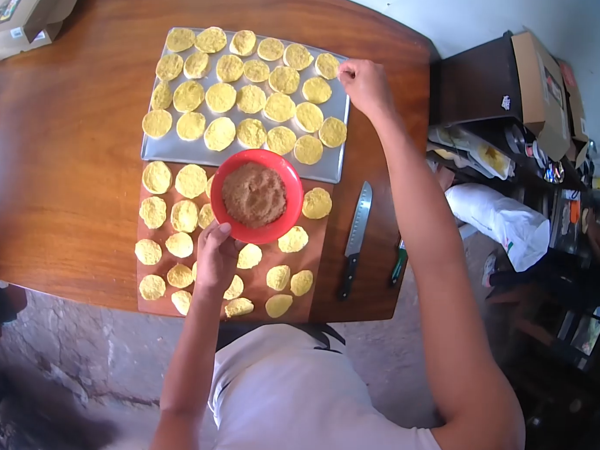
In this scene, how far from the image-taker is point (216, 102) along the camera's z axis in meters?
0.498

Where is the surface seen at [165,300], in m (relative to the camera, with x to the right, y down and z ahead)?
(-0.303, 0.171, 0.532)

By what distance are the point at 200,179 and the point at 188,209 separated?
0.213 feet

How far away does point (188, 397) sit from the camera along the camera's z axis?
1.067 ft

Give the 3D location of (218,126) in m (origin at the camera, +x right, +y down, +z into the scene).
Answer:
(-0.167, -0.205, 0.508)

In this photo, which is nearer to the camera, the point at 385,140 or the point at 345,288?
the point at 385,140

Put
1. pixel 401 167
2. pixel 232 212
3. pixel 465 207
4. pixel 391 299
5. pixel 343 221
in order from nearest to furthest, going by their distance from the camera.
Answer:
pixel 401 167 < pixel 232 212 < pixel 343 221 < pixel 391 299 < pixel 465 207

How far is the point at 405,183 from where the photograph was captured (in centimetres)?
36.6

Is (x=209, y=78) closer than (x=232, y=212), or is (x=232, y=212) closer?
(x=232, y=212)

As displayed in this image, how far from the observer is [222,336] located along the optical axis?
0.528 m

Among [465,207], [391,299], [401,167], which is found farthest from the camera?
[465,207]

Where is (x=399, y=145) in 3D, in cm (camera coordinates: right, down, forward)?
(14.5, -11.6, 36.0)

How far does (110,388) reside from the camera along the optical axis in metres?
1.268

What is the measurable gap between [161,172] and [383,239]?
22.06 inches

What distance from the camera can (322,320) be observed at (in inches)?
27.40

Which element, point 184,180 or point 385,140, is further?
point 184,180

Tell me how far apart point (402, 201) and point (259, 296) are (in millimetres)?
383

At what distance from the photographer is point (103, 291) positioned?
1.679ft

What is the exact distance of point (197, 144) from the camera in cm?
52.6

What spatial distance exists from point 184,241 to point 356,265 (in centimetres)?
42.4

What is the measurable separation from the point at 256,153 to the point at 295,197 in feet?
0.309

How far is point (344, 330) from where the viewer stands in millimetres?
1572

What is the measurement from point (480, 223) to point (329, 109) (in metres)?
1.351
